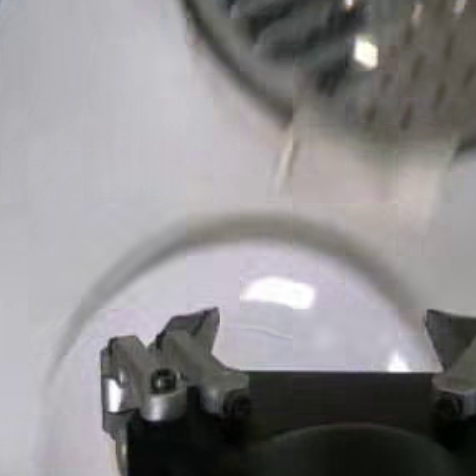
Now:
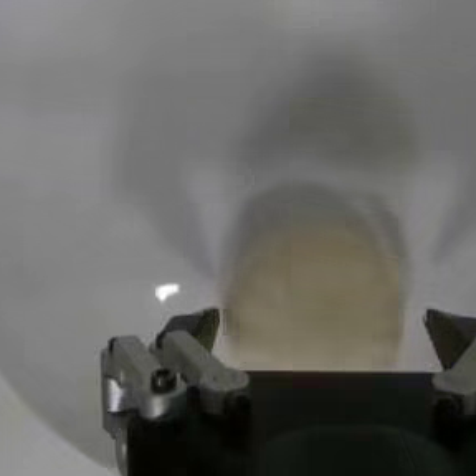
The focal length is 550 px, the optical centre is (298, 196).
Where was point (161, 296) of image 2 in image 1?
out of view
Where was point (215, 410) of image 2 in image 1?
on the gripper
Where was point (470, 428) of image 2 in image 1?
on the gripper
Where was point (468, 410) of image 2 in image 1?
on the gripper
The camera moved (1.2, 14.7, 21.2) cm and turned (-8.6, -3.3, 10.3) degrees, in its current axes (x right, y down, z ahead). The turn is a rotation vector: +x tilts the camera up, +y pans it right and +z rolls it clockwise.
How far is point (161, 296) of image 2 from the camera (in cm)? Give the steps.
In image 1: out of view, so can't triangulate
Estimated depth ≈ 25.0 cm
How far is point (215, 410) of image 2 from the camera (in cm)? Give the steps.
In image 1: it moves with the camera, so can't triangulate
Estimated depth ≈ 14.7 cm
